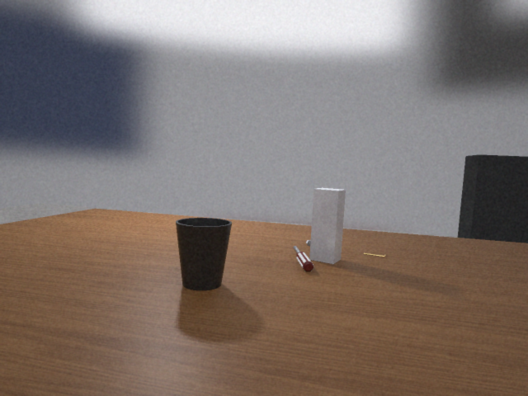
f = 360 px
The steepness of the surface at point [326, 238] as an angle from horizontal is 90°.
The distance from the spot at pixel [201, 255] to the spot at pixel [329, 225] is 26.9 cm.
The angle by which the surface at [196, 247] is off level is 82°.
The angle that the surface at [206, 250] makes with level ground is 82°.
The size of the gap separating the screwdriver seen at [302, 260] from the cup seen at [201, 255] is 14.3 cm.
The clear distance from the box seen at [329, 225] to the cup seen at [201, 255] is 19.9 cm.
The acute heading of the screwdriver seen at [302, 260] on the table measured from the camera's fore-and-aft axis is 5°.
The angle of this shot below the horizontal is 5°.
